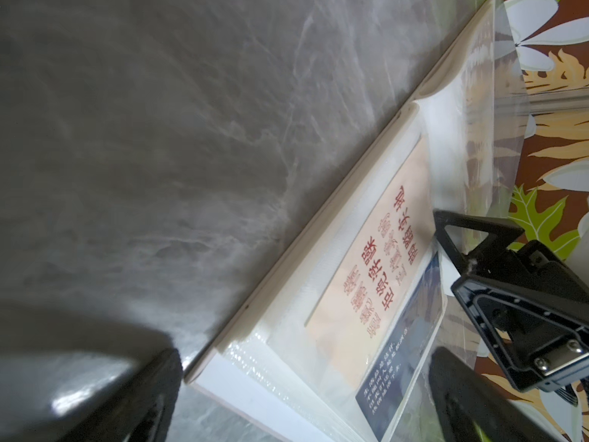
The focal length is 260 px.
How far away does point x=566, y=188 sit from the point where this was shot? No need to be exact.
~0.53m.
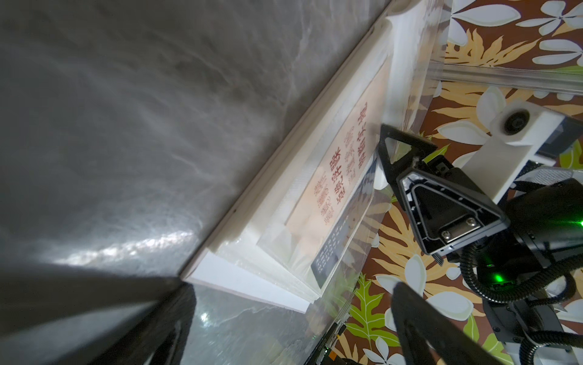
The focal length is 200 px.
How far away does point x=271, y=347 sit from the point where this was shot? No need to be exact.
~0.22m.
